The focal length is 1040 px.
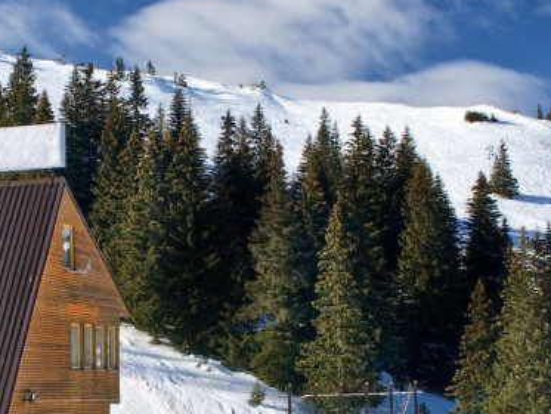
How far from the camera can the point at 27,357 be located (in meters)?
23.8

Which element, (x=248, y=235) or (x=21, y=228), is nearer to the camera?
(x=21, y=228)

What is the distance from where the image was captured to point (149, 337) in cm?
5056

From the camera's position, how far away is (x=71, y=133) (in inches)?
2823

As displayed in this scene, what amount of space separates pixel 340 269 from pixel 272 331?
14.1 ft

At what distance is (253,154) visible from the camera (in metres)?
68.4

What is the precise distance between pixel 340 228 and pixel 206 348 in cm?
892

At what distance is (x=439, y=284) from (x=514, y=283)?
11.3 meters

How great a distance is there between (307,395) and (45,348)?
21103mm

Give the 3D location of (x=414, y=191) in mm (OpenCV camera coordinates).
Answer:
(7932, -897, 61311)

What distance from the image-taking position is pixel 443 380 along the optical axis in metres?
56.6

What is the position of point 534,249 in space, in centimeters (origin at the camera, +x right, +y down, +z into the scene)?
(1095, 180, 4591)

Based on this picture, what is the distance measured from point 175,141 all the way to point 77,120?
18.3m

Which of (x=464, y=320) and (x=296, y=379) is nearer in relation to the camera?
(x=296, y=379)

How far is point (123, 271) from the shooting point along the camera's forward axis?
49.6 m

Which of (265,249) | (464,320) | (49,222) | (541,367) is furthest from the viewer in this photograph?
(464,320)

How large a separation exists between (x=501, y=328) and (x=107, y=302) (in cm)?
2536

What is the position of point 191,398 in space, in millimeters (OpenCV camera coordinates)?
(-3523, 7971, 43130)

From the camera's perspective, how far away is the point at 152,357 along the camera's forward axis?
47.4 metres

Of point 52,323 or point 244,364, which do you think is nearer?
point 52,323

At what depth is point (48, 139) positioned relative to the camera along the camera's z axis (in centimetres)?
2855

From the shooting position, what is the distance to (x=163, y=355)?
158 ft

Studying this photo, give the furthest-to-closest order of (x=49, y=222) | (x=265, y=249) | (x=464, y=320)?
(x=464, y=320)
(x=265, y=249)
(x=49, y=222)
